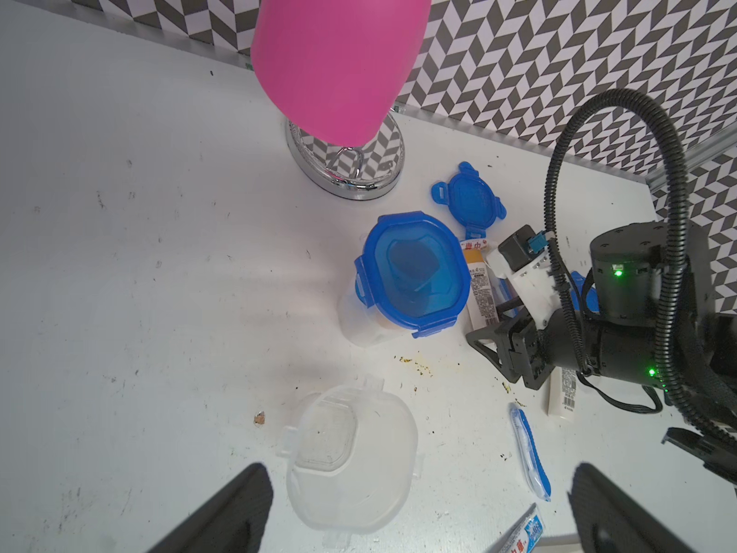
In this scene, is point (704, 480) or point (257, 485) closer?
point (257, 485)

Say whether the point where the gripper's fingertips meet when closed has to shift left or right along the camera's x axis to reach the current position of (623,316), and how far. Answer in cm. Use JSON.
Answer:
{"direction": "right", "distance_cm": 19.3}

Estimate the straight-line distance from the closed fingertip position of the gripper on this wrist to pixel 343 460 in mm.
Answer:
248

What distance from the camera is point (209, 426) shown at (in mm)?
286

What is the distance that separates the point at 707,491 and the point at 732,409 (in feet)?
1.67

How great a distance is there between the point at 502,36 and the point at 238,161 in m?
0.36

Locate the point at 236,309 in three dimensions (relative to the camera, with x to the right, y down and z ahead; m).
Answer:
(-0.127, 0.033, 0.323)

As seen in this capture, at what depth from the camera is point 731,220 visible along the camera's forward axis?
1.757ft

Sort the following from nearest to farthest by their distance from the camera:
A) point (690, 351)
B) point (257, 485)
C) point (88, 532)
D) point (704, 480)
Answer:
point (257, 485) < point (690, 351) < point (88, 532) < point (704, 480)

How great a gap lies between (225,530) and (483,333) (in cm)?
32.6

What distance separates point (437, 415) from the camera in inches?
13.66

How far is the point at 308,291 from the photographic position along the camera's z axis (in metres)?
0.35

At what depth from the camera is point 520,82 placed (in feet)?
1.48

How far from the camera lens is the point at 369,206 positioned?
16.03 inches

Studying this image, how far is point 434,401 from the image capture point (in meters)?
0.35

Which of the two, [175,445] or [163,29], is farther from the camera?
[163,29]

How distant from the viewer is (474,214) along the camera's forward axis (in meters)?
0.45

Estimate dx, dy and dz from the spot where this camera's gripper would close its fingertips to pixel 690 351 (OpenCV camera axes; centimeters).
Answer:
(20.4, -1.0, 8.9)

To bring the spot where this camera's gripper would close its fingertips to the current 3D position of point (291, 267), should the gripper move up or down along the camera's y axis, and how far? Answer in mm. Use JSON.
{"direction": "up", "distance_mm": 64}

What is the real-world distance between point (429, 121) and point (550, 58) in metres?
0.18

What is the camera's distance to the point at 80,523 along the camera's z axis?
24.7 cm

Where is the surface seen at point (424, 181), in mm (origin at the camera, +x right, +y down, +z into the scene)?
(87, -127, 451)

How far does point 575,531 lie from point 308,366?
38.9 centimetres

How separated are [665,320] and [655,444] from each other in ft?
1.41

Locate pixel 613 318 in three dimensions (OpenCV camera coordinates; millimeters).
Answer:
(204, 32, 232)

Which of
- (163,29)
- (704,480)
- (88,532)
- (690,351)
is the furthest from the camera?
(704,480)

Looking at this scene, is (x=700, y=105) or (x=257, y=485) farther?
(x=700, y=105)
